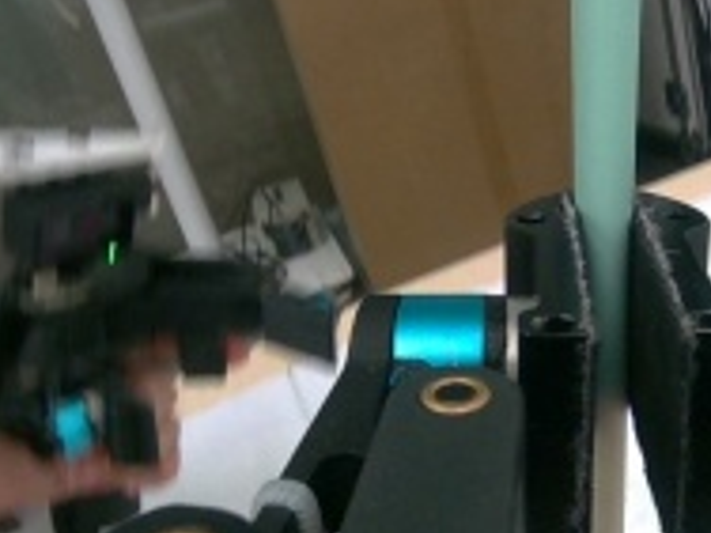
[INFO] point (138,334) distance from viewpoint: 0.3 m
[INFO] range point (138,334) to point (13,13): 2.4 m
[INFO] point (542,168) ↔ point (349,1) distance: 0.6 m
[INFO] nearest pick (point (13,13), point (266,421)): point (266,421)
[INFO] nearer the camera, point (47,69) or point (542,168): point (542,168)
